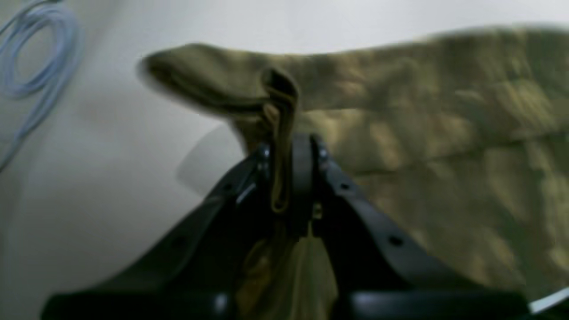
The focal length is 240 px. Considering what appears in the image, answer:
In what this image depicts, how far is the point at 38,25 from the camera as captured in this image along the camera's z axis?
262 mm

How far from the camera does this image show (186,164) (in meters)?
0.211

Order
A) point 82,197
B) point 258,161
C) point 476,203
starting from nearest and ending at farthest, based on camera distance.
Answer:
point 258,161 < point 476,203 < point 82,197

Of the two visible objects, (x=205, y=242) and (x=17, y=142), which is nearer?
(x=205, y=242)

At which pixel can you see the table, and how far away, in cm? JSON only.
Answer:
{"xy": [89, 178], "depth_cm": 22.3}

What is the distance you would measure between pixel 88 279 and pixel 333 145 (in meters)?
0.243

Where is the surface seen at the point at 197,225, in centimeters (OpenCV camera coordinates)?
(-2.5, 1.7, 6.5)

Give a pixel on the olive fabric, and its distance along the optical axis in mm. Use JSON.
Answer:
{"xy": [400, 134], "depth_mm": 171}

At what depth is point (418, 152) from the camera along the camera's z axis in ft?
0.551

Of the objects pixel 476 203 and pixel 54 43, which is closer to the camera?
pixel 476 203

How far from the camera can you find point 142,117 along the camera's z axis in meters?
0.223

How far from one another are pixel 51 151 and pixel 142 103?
10.6cm

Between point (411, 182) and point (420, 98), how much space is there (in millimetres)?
63

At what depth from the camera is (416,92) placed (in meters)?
0.177

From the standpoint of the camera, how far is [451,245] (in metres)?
0.157

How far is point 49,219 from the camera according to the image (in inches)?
8.82

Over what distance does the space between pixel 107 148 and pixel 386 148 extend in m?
0.243

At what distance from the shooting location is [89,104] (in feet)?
0.768

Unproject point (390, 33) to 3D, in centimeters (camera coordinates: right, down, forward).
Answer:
(8.6, -11.0, 20.4)
